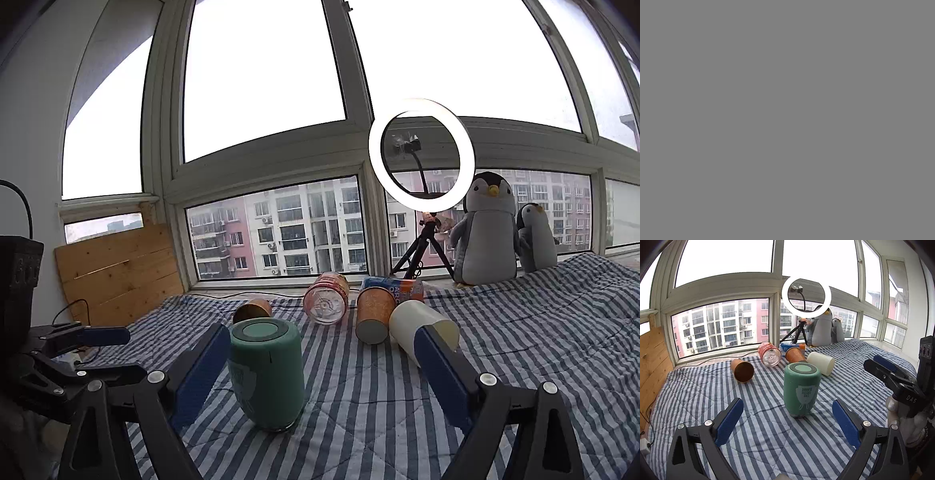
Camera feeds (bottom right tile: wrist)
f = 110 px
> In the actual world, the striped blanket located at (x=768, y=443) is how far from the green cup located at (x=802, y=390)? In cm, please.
about 13.0 cm
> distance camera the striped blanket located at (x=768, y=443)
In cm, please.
about 19.0 cm
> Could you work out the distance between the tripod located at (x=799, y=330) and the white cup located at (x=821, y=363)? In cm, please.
about 30.0 cm
